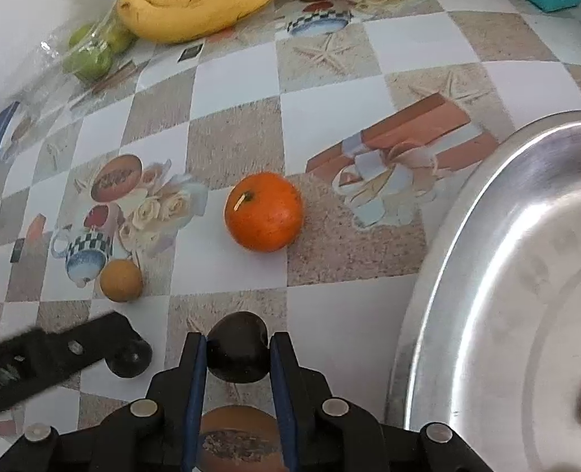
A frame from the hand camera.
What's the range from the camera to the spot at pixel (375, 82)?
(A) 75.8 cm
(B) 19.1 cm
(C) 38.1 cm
B
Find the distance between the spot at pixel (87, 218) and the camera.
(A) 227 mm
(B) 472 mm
A
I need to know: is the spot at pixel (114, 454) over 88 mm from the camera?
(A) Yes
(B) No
B
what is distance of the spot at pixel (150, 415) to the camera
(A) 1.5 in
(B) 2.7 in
B
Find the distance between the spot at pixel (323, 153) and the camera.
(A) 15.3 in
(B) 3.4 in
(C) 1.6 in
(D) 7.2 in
D
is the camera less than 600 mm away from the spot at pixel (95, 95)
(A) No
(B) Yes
B
